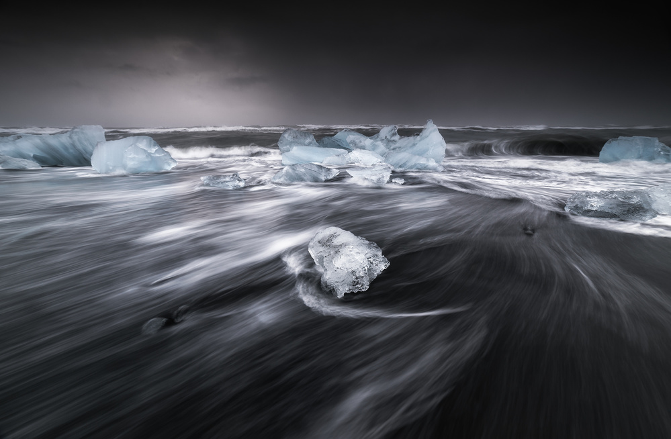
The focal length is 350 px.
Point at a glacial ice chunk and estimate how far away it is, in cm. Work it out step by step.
Pixel: (612, 205)
Edges: (566, 203), (652, 207)
Apparent size = sqrt((652 - 566)^2 + (207 - 203)^2) = 86 px
Real size: about 101.2 cm
Distance from the camera = focal length * real size / apparent size = 350 * 101.2 / 86 = 411.9 cm
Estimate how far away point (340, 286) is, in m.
2.598
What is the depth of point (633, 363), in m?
2.005
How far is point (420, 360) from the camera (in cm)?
208.7
